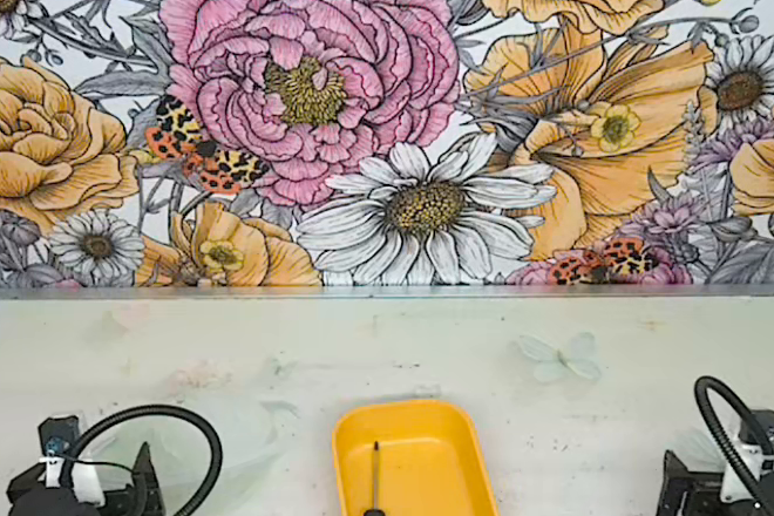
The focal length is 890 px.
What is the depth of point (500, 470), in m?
1.053
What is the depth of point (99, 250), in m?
1.231
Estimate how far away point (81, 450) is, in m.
0.791
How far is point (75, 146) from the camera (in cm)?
109.4
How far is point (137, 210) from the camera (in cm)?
117.6
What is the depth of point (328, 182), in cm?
114.1
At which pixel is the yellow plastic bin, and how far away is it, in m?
(423, 464), 1.056 m
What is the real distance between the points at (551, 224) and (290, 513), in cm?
52.5
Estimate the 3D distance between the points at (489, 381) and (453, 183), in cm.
25.9
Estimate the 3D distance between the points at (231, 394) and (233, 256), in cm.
21.4
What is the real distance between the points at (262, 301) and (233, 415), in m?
0.211
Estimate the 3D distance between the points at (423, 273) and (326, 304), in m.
0.146
